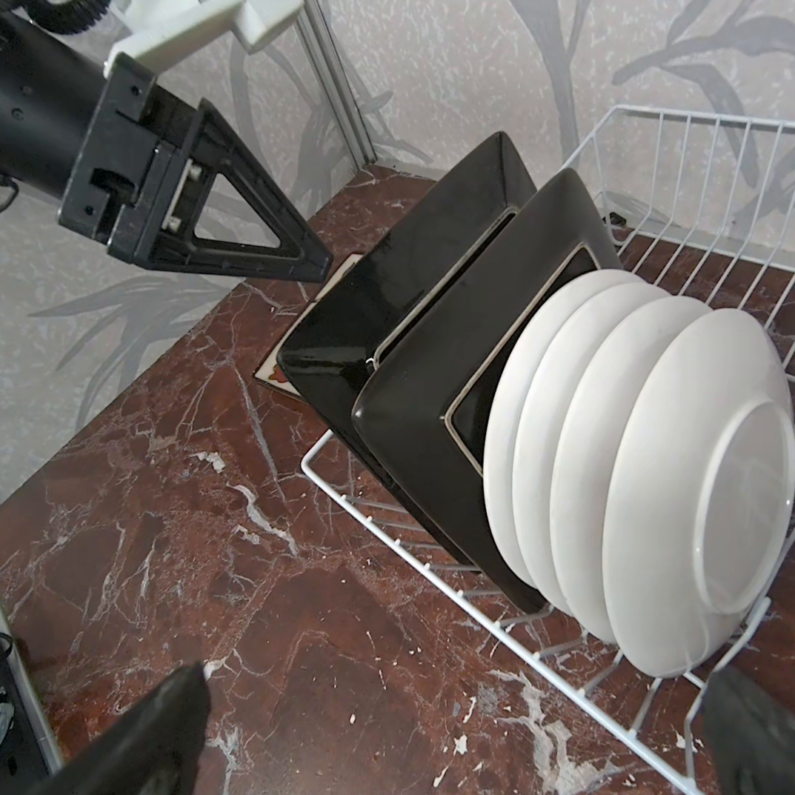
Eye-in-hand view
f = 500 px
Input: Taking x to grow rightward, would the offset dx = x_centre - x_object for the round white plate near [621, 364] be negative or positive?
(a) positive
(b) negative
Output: b
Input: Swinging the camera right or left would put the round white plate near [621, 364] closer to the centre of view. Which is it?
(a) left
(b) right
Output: b
